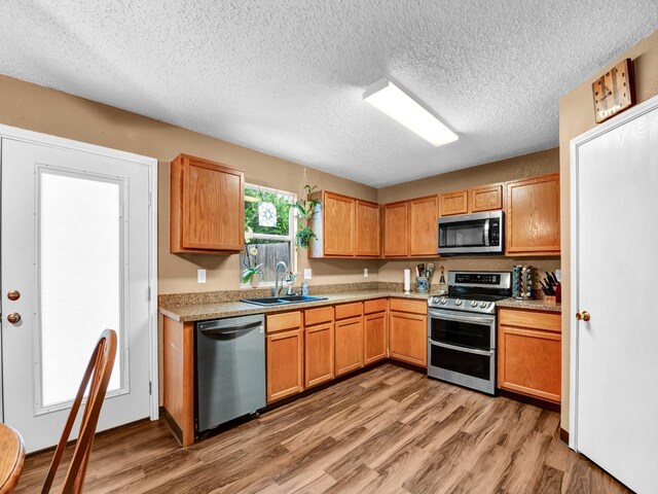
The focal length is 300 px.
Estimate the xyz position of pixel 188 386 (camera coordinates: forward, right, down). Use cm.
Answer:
(216, -100, 100)

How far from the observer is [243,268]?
126 inches

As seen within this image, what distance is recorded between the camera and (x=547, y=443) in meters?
2.18

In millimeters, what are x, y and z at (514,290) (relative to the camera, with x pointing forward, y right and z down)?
(3340, 2048, 482)

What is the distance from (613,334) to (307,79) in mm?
2513

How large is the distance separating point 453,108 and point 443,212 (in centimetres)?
160

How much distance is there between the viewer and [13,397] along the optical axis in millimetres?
1975

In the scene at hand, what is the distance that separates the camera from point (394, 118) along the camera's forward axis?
97.5 inches

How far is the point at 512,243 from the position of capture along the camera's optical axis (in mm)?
3252

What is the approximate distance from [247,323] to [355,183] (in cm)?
287

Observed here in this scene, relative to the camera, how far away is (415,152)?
11.2 ft

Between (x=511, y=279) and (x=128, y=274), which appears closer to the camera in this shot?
(x=128, y=274)

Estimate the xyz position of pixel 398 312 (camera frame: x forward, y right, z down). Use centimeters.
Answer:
(384, 88, 83)

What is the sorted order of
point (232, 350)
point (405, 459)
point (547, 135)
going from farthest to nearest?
point (547, 135)
point (232, 350)
point (405, 459)

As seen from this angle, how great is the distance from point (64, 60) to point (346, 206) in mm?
2913

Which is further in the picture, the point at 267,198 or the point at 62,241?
the point at 267,198

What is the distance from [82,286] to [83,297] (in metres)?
0.08

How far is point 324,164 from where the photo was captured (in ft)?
12.5

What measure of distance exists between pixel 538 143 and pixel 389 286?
8.59 feet

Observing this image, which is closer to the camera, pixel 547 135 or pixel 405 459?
pixel 405 459

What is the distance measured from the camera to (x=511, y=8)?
1.48m

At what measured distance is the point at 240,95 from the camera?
2.25 meters

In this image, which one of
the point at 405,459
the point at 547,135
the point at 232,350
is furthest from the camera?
the point at 547,135
